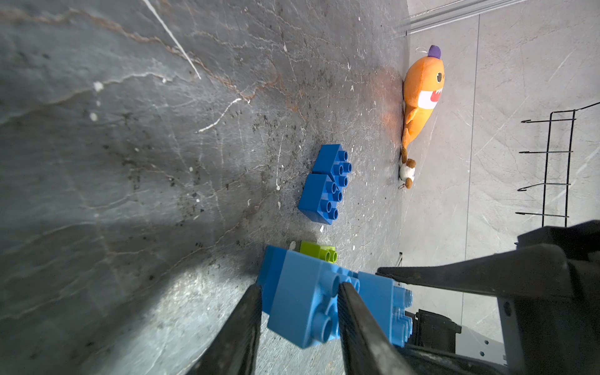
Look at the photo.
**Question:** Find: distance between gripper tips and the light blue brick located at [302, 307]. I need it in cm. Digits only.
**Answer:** 0.7

